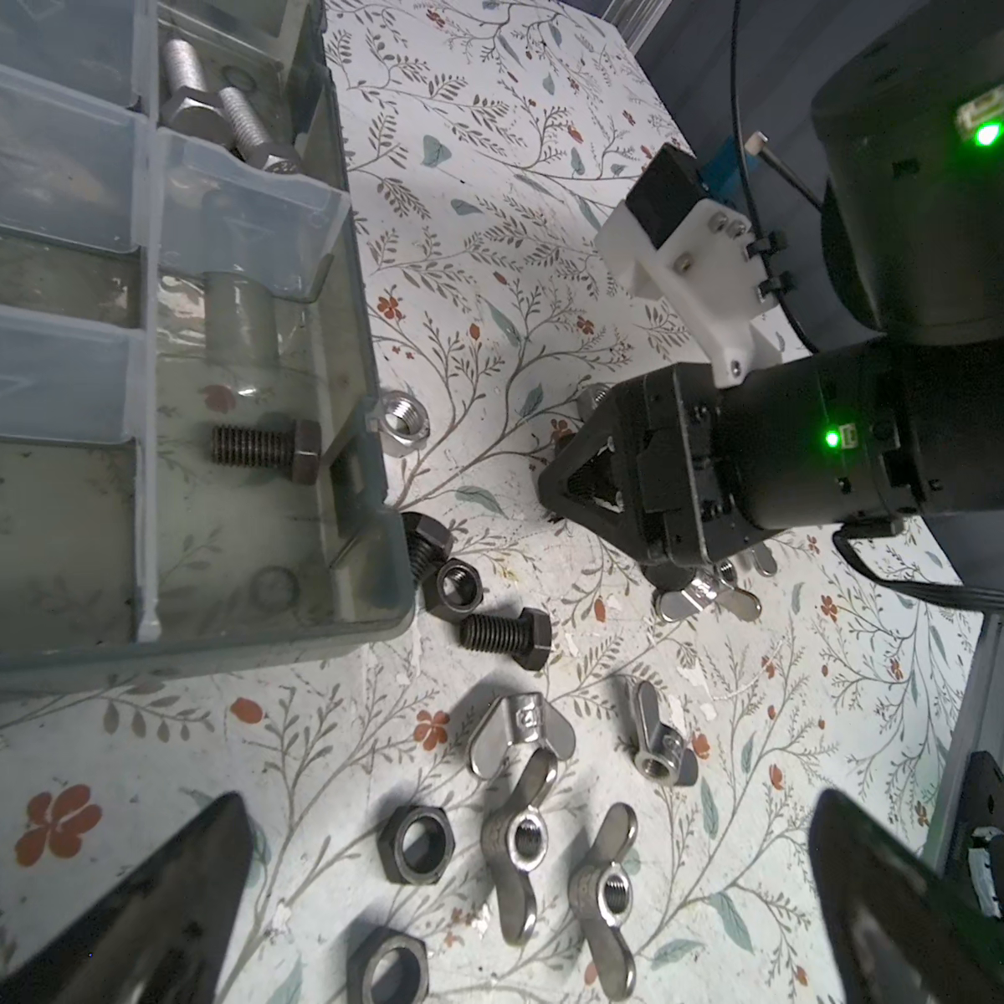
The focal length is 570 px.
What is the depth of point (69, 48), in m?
0.209
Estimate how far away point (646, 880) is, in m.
0.231
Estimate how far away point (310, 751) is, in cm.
18.1
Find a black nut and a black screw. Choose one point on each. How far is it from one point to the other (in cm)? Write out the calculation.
Black nut: pixel (414, 866), depth ≈ 18.1 cm
Black screw: pixel (241, 448), depth ≈ 19.4 cm
Gap in the image plane ≈ 14.1 cm
Depth gap = 19.4 − 18.1 = 1.3 cm
Straight-line distance = √(gap in the image plane² + depth gap²) = √(14.1² + 1.3²) = 14.2 cm
